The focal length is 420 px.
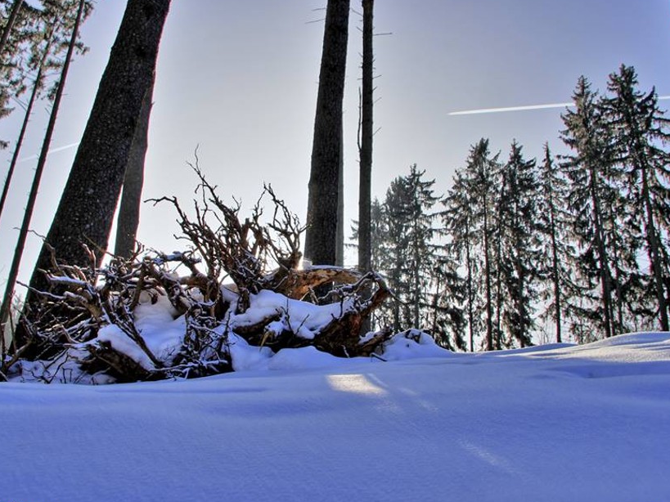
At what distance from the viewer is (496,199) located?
21.7m

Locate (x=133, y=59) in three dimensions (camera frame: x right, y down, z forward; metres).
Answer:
(-1.84, -1.75, 3.72)

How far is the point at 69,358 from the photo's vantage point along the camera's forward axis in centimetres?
270

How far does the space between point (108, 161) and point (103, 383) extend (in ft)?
6.26

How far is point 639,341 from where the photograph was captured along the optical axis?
2864mm

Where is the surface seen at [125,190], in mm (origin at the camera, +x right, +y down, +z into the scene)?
(-3675, -1047, 7143)

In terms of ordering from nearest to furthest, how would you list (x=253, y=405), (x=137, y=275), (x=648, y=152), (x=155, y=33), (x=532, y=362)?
(x=253, y=405), (x=532, y=362), (x=137, y=275), (x=155, y=33), (x=648, y=152)

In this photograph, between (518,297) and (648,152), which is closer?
(648,152)

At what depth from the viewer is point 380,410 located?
1.17 metres

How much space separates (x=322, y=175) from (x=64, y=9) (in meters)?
14.2

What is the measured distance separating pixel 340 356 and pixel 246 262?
3.48ft

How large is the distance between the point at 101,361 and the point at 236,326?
889mm

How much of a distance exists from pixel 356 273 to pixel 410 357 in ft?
2.86

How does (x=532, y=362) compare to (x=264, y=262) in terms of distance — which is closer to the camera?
(x=532, y=362)

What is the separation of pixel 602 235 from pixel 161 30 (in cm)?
2000

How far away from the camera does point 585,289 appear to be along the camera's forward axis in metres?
19.6

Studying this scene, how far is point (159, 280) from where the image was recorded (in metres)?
3.08

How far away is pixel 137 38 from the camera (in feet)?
12.4

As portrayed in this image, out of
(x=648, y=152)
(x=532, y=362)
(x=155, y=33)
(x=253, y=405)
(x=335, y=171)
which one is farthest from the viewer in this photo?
(x=648, y=152)

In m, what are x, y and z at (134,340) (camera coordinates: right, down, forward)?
(-1.25, 0.56, 2.54)

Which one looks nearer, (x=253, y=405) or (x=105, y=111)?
(x=253, y=405)

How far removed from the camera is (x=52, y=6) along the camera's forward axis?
13.2 m

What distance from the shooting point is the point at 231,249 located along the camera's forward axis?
3.30 m
